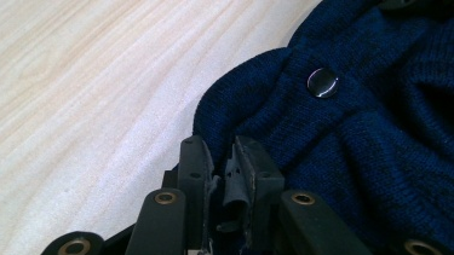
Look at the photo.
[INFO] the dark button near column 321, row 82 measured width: 10 mm.
